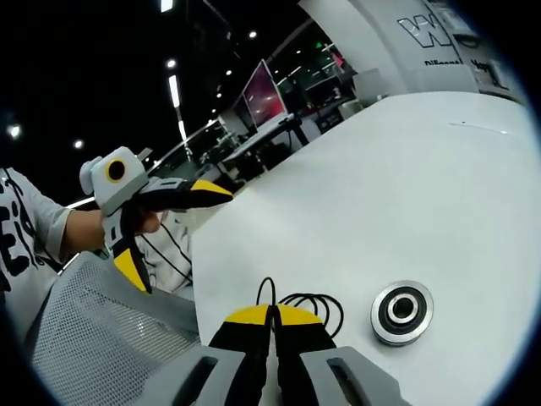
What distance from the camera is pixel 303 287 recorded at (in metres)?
0.153

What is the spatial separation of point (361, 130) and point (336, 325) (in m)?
0.479

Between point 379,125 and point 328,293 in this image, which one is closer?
point 328,293

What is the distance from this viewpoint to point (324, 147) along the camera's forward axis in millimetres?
447

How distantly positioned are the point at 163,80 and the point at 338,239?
3089mm

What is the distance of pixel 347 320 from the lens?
0.106 m

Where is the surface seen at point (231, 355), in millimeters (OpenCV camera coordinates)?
(-15, 51, 50)

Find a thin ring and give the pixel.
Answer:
[390, 326]

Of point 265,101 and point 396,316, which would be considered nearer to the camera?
point 396,316

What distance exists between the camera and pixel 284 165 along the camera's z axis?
0.500 metres

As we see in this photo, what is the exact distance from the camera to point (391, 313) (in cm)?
7.5

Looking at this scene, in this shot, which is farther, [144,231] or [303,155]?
[303,155]

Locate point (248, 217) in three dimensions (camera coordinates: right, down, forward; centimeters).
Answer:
(-4.7, 0.5, 34.2)

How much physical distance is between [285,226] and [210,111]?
4.518 m

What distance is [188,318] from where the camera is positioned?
0.199 m

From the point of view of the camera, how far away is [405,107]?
0.400m

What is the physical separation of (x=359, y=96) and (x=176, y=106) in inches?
113.53

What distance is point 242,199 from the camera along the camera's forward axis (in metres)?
0.458
